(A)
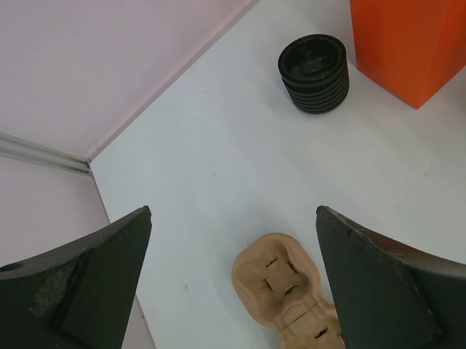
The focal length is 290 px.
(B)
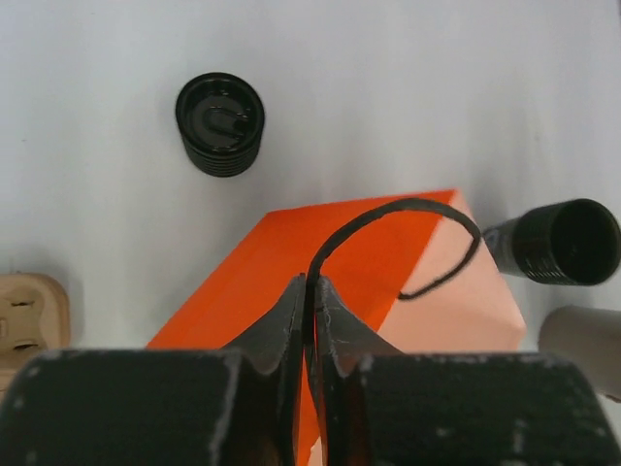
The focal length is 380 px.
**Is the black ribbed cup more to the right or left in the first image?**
right

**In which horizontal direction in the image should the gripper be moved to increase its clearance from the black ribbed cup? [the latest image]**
left

